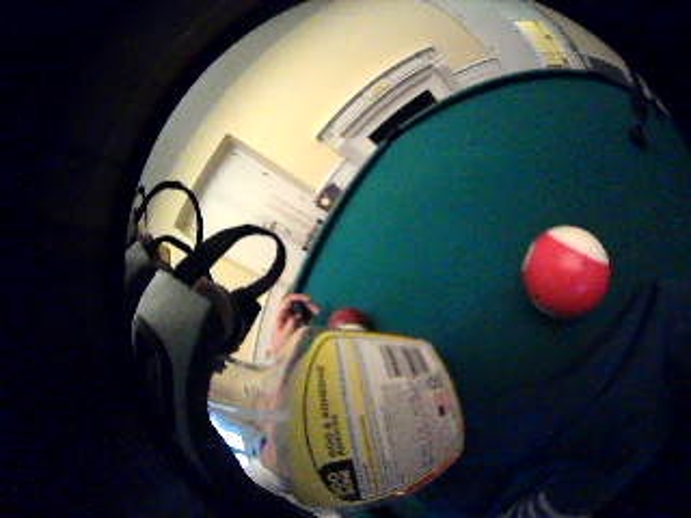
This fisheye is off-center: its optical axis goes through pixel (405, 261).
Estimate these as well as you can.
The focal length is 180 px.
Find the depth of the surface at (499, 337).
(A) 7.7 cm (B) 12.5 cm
(B) 12.5 cm
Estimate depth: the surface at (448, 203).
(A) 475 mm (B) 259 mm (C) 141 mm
(B) 259 mm
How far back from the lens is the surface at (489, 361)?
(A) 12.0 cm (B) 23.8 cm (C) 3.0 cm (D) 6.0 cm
(A) 12.0 cm
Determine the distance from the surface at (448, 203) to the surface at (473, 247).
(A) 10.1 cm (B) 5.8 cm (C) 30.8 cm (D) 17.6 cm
(A) 10.1 cm
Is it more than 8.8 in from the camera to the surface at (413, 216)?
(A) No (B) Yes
(B) Yes
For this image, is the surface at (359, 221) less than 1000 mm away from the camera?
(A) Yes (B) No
(A) Yes
